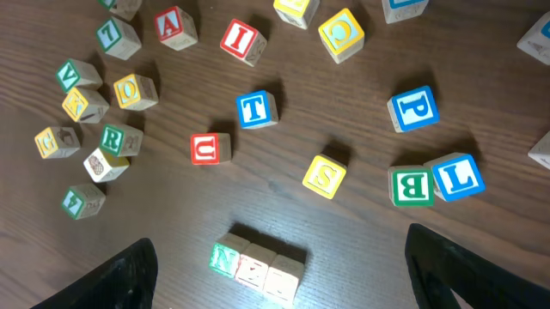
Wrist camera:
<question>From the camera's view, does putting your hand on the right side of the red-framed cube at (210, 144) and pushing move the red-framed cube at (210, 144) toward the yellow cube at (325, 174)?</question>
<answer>No</answer>
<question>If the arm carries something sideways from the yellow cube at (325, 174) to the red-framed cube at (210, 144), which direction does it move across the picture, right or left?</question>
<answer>Left</answer>
